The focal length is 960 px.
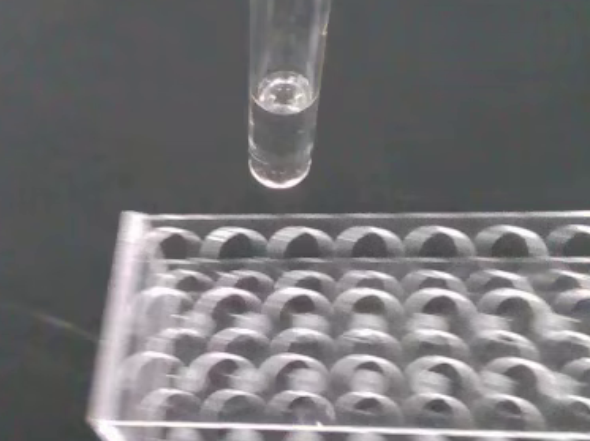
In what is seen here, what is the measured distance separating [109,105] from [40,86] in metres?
0.04

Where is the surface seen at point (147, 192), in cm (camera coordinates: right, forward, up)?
(-6.9, 45.0, 1.3)

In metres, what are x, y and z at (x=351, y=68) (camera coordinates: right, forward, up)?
(0.028, 0.480, 0.076)

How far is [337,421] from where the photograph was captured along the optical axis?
15.28 inches

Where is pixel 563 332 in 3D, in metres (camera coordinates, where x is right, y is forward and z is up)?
(0.108, 0.403, -0.045)

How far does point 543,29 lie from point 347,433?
22.7 centimetres

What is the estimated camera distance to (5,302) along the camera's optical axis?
425 mm

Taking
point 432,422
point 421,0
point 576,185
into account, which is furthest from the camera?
point 421,0

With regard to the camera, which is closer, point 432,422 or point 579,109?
point 432,422

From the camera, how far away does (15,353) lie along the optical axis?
0.41 m

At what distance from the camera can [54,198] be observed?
452mm

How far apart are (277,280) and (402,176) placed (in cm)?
7.8

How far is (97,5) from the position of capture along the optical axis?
514mm

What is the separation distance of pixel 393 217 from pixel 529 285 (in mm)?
64

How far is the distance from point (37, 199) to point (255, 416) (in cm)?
15.2

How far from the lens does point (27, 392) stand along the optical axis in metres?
0.40

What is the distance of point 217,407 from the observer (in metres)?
0.39

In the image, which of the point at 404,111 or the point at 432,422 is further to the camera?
the point at 404,111

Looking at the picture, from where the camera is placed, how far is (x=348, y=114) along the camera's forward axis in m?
0.47

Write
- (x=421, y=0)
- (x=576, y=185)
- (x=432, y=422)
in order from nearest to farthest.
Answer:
1. (x=432, y=422)
2. (x=576, y=185)
3. (x=421, y=0)

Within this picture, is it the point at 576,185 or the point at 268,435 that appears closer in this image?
the point at 268,435

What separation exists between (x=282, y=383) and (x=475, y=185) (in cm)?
12.7

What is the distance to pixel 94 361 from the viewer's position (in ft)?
1.34
